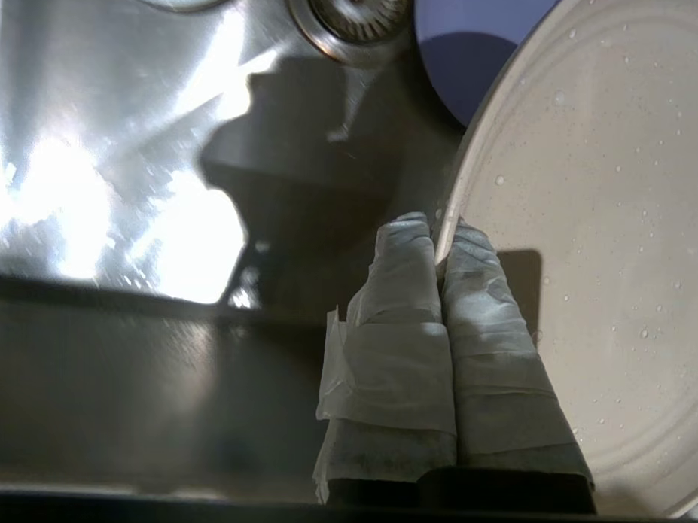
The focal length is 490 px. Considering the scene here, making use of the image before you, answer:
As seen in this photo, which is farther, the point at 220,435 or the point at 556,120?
the point at 220,435

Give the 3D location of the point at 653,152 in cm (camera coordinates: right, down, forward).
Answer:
(10.6, -3.8, 16.1)

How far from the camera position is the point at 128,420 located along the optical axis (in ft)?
1.139

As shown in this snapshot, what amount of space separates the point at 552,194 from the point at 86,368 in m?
0.327

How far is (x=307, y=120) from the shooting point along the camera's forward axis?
0.384 m

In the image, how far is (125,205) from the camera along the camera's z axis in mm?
362

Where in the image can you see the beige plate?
(656, 238)

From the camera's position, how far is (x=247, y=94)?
0.373 meters

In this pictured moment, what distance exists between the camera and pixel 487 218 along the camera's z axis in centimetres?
14.4

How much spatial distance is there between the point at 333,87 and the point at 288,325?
190mm

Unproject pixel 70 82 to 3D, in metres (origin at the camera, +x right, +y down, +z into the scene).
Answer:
(-0.188, -0.122, 0.343)

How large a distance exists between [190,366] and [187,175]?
5.54 inches

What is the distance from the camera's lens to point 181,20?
35.4cm

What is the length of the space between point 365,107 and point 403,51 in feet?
0.183

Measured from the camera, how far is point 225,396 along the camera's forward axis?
1.191 feet

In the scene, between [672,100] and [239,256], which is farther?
[239,256]

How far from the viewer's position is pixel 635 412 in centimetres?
17.9
